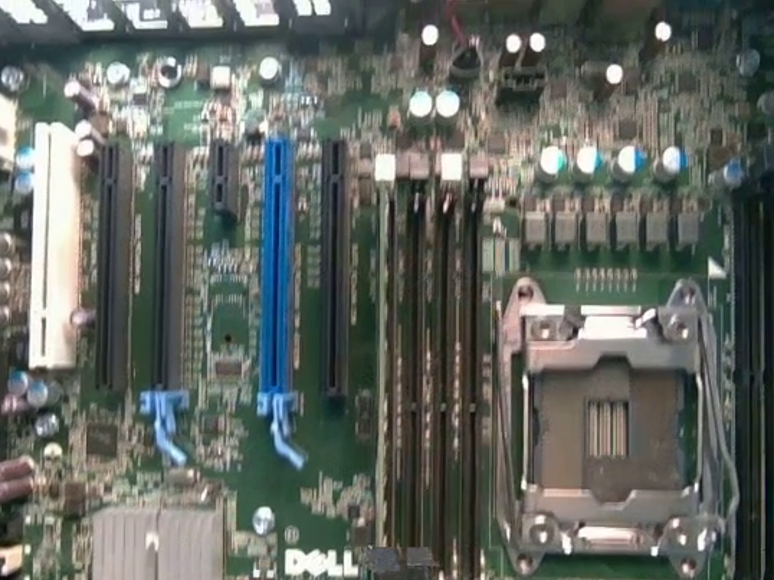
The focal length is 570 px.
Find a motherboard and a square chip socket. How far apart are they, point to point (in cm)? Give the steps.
Motherboard: pixel (340, 297), depth ≈ 19.8 cm
Square chip socket: pixel (609, 422), depth ≈ 19.6 cm
Offset across the image ≈ 10.3 cm
Depth offset = 19.8 − 19.6 = 0.2 cm
Straight-line distance = √(offset across the image² + depth offset²) = √(10.3² + 0.2²) = 10.3 cm
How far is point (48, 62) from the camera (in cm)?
21.5
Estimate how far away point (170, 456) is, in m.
0.21
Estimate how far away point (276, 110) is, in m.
0.21
